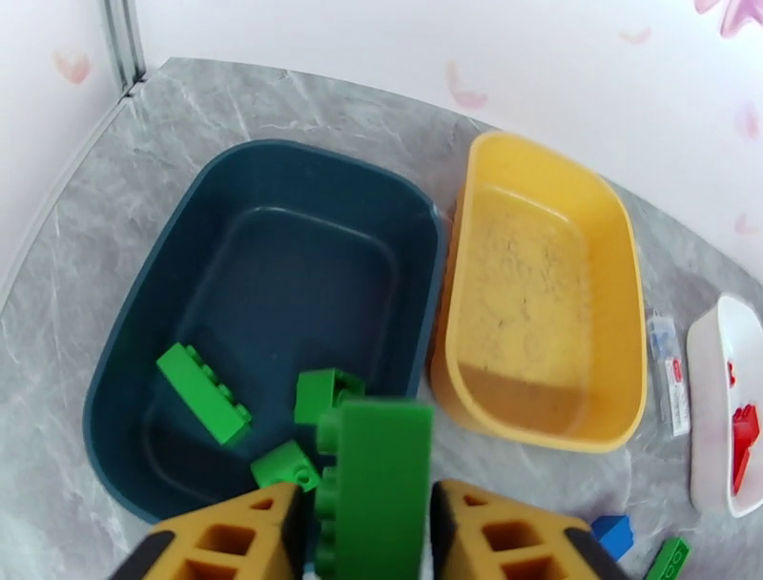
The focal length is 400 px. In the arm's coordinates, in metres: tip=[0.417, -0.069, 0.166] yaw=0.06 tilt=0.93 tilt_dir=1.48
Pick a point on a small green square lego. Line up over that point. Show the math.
Small green square lego: at (287, 464)
Where the gripper would land: (380, 495)
Offset right in the image ≈ -0.023 m
Offset up in the image ≈ 0.010 m
Image right, in the arm's axes = (cos(yaw), sin(yaw)) = (cos(0.06), sin(0.06)) = (0.998, 0.060)
Image up, in the arm's axes = (-sin(yaw), cos(yaw)) = (-0.060, 0.998)
Move = offset right × image right + offset up × image up = -0.023 × (0.998, 0.060) + 0.010 × (-0.060, 0.998) = (-0.024, 0.009) m
Goal = tip + move = (0.417, -0.069) + (-0.024, 0.009) = (0.393, -0.060) m
Distance to move = √((-0.024)² + 0.009²) = 0.026 m
Lined up already (within 0.02 m)? 0.026 ≥ 0.02, so no
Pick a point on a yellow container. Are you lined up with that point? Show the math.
Yellow container: at (539, 361)
Where the gripper would land: (380, 495)
Offset right in the image ≈ 0.162 m
Offset up in the image ≈ 0.084 m
Image right, in the arm's axes = (cos(yaw), sin(yaw)) = (cos(0.06), sin(0.06)) = (0.998, 0.060)
Image up, in the arm's axes = (-sin(yaw), cos(yaw)) = (-0.060, 0.998)
Move = offset right × image right + offset up × image up = 0.162 × (0.998, 0.060) + 0.084 × (-0.060, 0.998) = (0.157, 0.094) m
Goal = tip + move = (0.417, -0.069) + (0.157, 0.094) = (0.574, 0.025) m
Distance to move = √(0.157² + 0.094²) = 0.183 m
Lined up (within 0.02 m)? 0.183 ≥ 0.02, so no
